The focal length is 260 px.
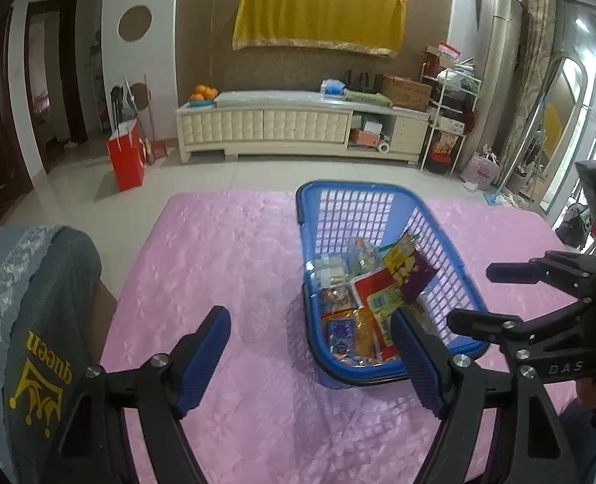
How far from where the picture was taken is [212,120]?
1.388m

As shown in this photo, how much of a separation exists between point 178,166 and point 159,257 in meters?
1.359

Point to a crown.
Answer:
(41, 390)

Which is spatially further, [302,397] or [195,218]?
[195,218]

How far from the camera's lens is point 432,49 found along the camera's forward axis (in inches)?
50.94

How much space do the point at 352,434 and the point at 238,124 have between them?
159.5cm

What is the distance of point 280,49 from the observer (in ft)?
4.515

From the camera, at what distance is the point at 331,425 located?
8.88 inches

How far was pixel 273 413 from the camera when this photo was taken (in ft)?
0.771

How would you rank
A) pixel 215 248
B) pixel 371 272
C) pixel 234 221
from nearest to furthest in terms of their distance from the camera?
1. pixel 371 272
2. pixel 215 248
3. pixel 234 221

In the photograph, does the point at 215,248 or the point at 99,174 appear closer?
the point at 215,248

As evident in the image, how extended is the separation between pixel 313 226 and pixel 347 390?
0.229 meters

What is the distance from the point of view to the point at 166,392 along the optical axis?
0.206 ft

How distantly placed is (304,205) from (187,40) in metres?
1.854

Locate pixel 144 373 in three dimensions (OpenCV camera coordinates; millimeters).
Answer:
(-51, 44, 65)

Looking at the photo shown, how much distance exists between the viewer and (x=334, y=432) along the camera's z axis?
8.63 inches

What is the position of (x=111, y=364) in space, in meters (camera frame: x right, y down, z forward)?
(-0.258, 0.166, 0.247)

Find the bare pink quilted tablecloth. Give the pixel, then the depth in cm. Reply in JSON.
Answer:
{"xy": [222, 261], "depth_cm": 39.7}

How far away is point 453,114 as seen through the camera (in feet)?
4.500
